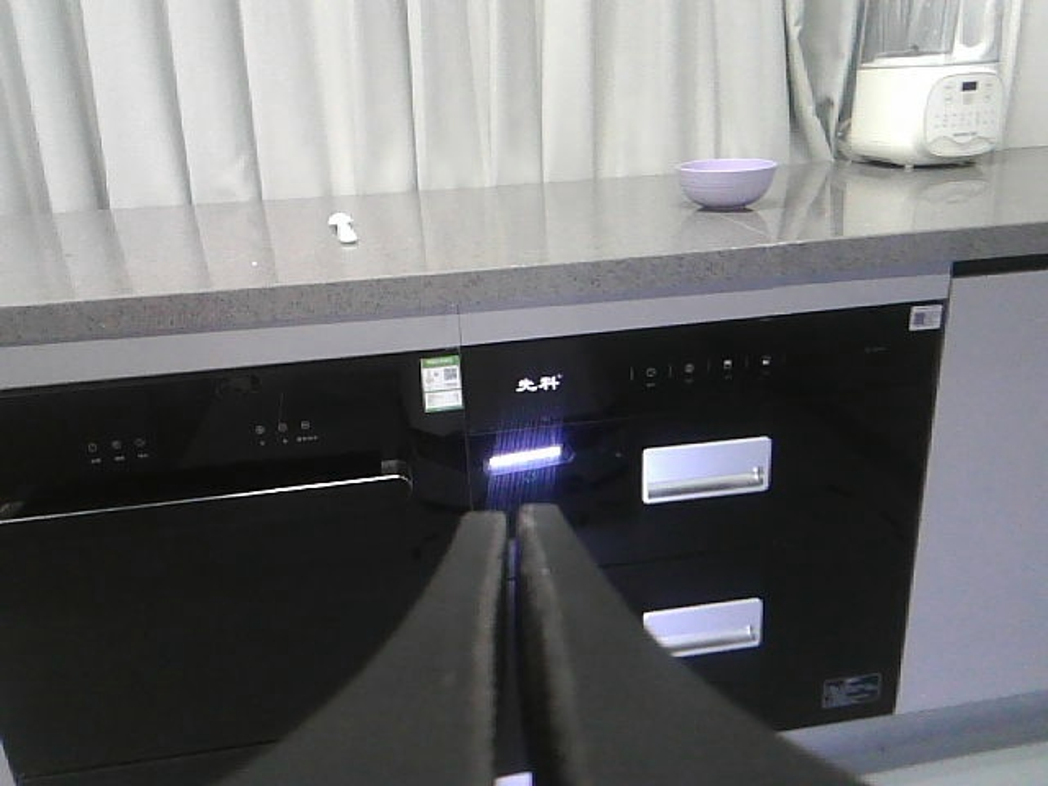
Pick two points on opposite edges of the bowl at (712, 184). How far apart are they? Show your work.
Physical size ≈ 11.6 cm
Opposite edges: (680, 184), (770, 184)
Size in the image = 770 - 680 = 90 px
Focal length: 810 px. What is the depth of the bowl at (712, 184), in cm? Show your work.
Depth = focal length * physical size / size in the image = 810 * 11.6 / 90 = 104.4 cm
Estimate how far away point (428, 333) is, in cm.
89.4
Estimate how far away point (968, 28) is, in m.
1.348
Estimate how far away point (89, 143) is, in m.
1.399
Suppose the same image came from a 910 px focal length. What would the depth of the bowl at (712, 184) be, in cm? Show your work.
Depth = focal length * physical size / size in the image = 910 * 11.6 / 90 = 117.3 cm
